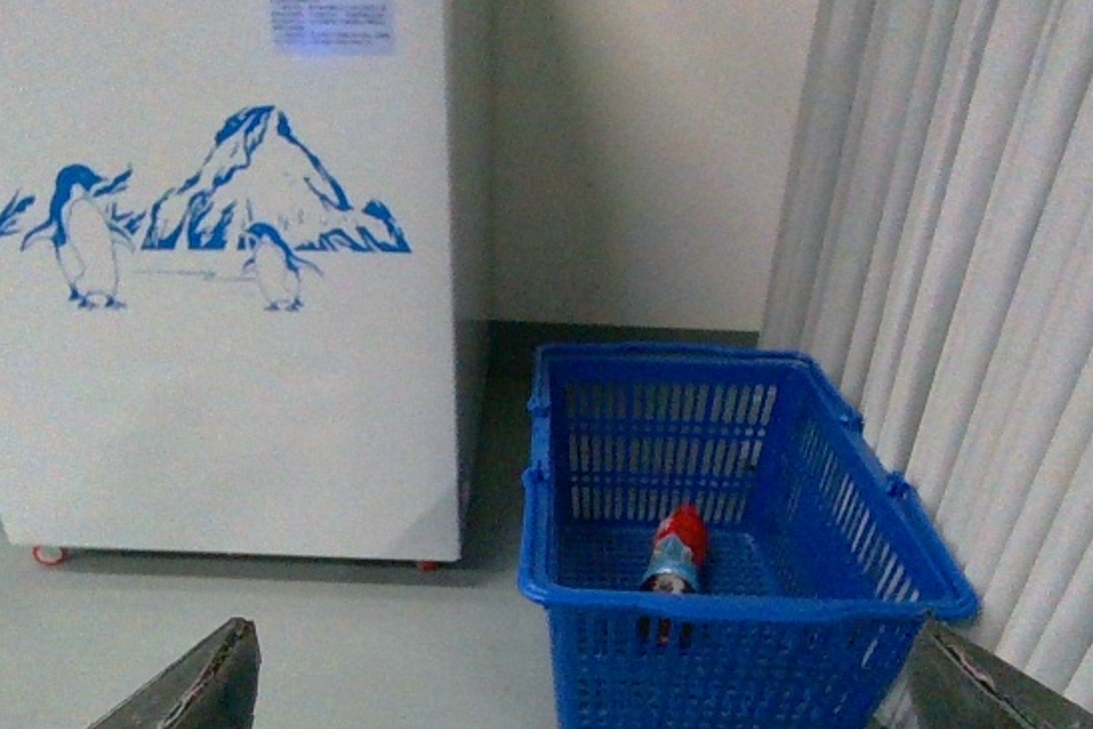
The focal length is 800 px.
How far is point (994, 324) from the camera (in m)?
0.566
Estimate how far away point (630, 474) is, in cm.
100.5
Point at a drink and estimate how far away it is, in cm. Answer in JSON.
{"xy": [676, 550], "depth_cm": 91.7}
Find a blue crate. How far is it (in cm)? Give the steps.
Position in the image: (752, 646)
Opposite edges: (520, 555), (958, 567)
Apparent size = √((958 − 520)² + (567 − 555)²) = 438 px
Real size ≈ 33.7 cm
Depth = focal length × real size ÷ apparent size = 800 × 33.7 ÷ 438 = 61.6 cm
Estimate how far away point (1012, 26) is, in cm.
52.0
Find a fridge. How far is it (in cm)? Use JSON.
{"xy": [174, 284], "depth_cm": 73.9}
